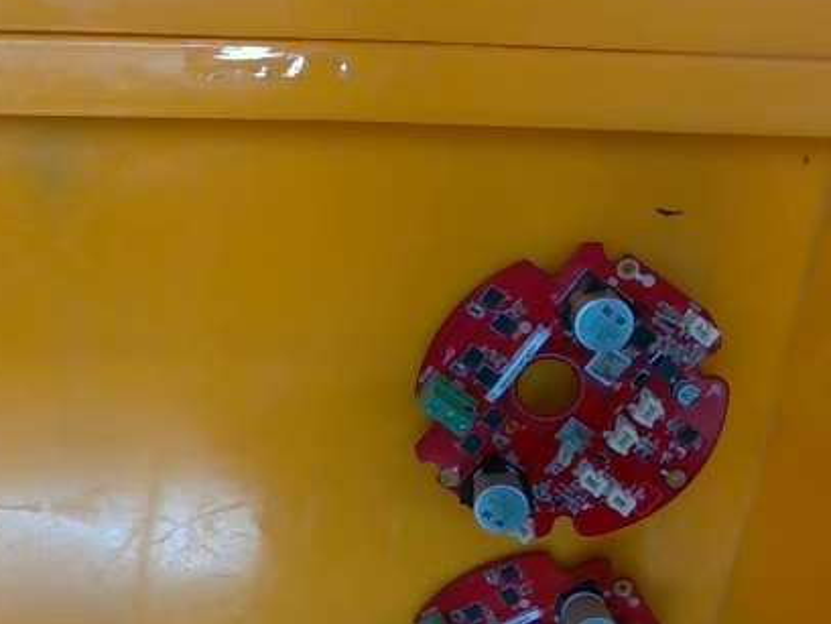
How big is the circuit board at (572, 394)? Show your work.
Actual span ≈ 9.0 cm
Edges: (465, 502), (678, 290)
Span in the image = √((678 - 465)² + (502 - 290)²) = 301 px
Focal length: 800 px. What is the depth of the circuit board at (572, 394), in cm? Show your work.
Depth = focal length · actual span / span in the image = 800 · 9.0 / 301 = 23.9 cm
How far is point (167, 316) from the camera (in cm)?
23.9
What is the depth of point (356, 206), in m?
0.228
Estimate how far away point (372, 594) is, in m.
0.276
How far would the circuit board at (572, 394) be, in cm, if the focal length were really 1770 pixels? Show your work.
Depth = focal length · actual span / span in the image = 1770 · 9.0 / 301 = 52.9 cm
